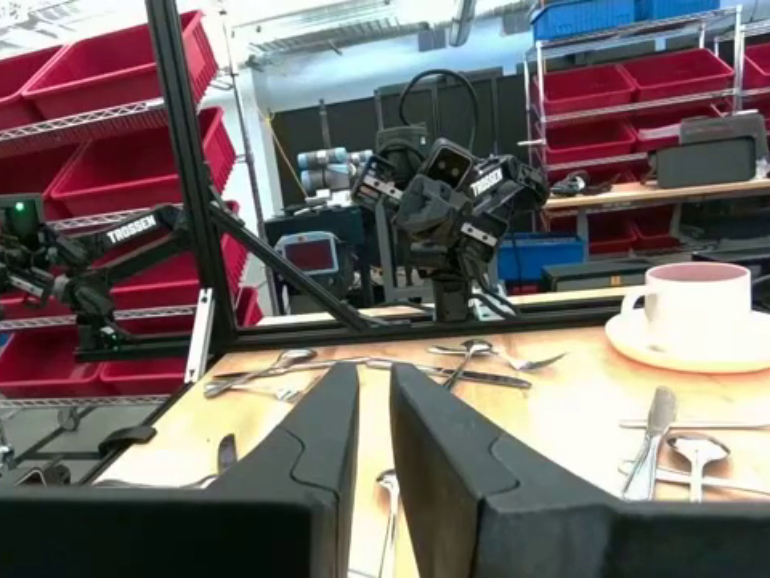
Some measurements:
1. Would the horizontal pixel coordinate of the centre be smaller than that of the spoon @ x=698, y=447?
Yes.
2. For someone behind the camera facing the same way, is the spoon @ x=698, y=447 on their left-hand side?
No.
